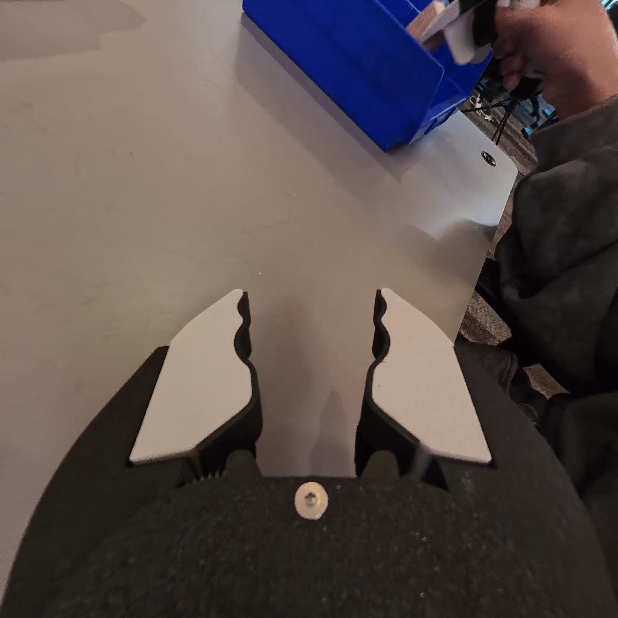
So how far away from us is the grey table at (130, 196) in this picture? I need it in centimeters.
Approximately 20.2 cm

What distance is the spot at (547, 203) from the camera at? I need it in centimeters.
Approximately 29.8 cm

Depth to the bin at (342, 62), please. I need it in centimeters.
Approximately 32.0 cm

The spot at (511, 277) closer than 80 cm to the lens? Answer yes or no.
Yes

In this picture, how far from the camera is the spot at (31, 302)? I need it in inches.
Approximately 6.1 in

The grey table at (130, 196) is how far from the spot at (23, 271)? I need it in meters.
Approximately 0.081 m

